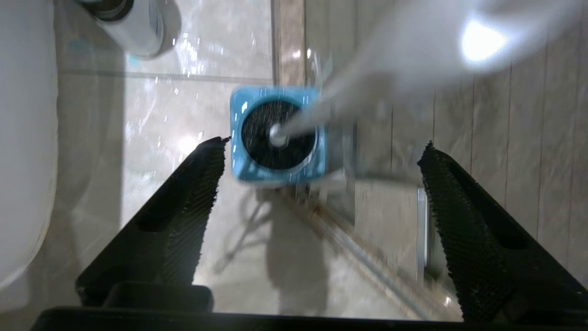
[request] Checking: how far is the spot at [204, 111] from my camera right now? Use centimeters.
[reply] about 46.5 cm
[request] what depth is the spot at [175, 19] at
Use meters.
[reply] about 0.446 m
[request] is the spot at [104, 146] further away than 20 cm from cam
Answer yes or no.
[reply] yes
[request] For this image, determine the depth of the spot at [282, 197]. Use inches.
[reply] about 20.0 in
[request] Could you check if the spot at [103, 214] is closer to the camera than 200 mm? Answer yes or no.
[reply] no
